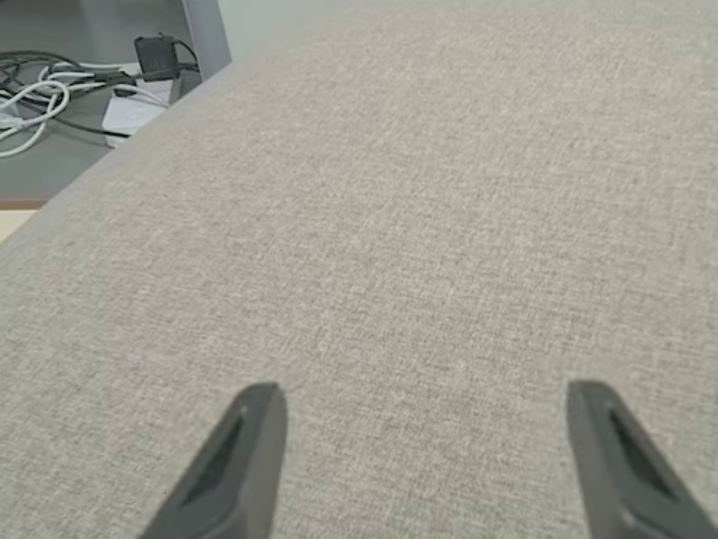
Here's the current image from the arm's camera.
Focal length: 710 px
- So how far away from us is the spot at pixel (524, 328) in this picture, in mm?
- about 194 mm
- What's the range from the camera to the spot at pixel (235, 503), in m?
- about 0.079 m
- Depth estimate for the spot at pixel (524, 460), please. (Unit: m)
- about 0.164 m
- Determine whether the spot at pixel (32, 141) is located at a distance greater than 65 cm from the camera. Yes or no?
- yes
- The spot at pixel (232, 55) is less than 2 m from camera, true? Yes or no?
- yes
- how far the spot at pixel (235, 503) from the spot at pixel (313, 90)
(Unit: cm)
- about 28.3 cm
